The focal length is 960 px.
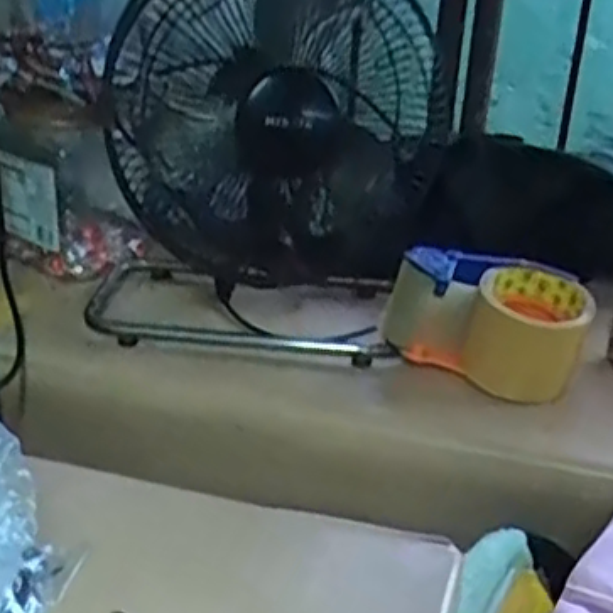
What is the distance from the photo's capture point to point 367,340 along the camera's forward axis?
824 millimetres

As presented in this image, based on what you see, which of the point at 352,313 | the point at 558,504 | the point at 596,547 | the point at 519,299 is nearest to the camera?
the point at 596,547

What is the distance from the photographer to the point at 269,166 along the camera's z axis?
2.626 ft

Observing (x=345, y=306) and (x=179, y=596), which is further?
(x=345, y=306)

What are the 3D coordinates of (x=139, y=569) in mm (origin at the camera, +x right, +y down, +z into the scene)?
(-93, 147, 527)

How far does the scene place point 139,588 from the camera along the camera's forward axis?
519 millimetres

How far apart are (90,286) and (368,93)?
317 mm

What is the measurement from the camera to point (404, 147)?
86.2cm

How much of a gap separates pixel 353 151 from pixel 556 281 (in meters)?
0.197

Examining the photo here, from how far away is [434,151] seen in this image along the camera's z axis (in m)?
0.837

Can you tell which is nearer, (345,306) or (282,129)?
(282,129)

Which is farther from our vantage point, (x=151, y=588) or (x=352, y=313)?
(x=352, y=313)

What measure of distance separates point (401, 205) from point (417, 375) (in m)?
0.161

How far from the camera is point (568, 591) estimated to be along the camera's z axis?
0.543m

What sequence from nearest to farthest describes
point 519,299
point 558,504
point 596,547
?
1. point 596,547
2. point 558,504
3. point 519,299

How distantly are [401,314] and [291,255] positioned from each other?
6.48 inches

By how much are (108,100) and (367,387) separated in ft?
1.018

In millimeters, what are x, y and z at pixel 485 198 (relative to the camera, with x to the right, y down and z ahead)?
(177, -106, 960)

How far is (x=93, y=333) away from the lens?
33.09 inches

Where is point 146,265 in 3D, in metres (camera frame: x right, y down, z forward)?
(-0.159, -0.040, 0.951)

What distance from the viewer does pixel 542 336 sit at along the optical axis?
2.437 ft

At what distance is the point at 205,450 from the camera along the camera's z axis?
2.595 feet

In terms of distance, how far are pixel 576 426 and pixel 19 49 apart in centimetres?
56.8
